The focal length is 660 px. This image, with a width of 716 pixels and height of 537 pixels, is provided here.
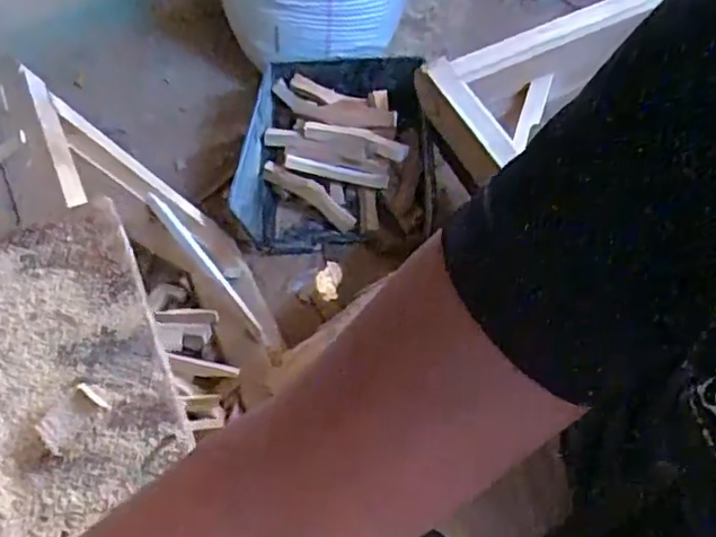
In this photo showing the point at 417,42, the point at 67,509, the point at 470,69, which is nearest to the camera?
the point at 67,509

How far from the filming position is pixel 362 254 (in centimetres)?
140.8

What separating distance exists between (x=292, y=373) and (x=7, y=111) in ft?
2.04

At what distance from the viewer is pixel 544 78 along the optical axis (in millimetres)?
1272

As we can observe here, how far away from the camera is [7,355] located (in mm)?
441

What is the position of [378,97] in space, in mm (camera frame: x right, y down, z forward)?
(44, -370, 1422)

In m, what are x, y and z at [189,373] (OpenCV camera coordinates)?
(-0.306, 0.192, 1.195)

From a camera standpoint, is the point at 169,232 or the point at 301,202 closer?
the point at 169,232

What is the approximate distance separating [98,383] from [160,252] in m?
0.88

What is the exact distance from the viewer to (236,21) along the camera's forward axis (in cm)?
150.3

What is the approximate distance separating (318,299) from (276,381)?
23.6cm

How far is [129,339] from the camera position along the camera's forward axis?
1.478 feet

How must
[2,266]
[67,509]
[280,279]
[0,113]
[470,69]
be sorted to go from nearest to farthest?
[67,509] → [2,266] → [0,113] → [470,69] → [280,279]

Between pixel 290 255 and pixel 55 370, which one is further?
pixel 290 255

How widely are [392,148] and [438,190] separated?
0.16 m

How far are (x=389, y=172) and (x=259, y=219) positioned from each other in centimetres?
29.7

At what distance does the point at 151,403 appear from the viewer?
1.392ft

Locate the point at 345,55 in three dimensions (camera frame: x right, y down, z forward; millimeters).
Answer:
(-28, -482, 1489)

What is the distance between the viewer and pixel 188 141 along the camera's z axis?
5.428 ft

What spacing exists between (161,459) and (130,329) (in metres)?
0.10

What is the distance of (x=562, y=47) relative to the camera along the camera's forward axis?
1.25 meters

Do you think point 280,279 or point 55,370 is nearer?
point 55,370

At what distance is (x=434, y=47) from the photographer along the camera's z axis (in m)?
1.70
